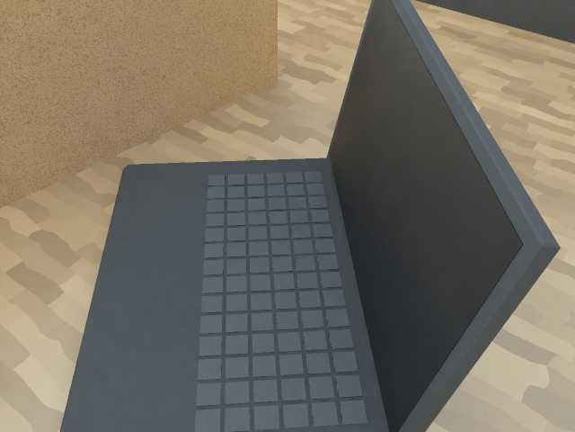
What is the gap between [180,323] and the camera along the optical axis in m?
0.409

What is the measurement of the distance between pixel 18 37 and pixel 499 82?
1.840ft

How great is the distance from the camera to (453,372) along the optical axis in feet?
0.884

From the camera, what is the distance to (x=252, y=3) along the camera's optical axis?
1.997ft

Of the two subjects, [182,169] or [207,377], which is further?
[182,169]

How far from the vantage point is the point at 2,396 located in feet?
1.236

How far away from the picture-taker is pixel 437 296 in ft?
0.956

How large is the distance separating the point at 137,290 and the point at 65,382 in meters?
0.085

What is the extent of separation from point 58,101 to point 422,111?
1.126ft

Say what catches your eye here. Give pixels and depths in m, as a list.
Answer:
- laptop (314, 267): 0.451 m

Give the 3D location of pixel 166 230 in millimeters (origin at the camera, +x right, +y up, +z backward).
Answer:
(-107, -13, -482)

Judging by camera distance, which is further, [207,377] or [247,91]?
[247,91]

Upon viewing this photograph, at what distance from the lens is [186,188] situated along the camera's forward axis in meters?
0.525

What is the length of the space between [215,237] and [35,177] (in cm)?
19.6

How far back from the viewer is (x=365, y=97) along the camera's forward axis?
45.0cm

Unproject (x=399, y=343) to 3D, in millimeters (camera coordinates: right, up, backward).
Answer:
(69, -78, -337)

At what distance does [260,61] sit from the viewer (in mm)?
663

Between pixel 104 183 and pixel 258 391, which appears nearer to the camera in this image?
pixel 258 391
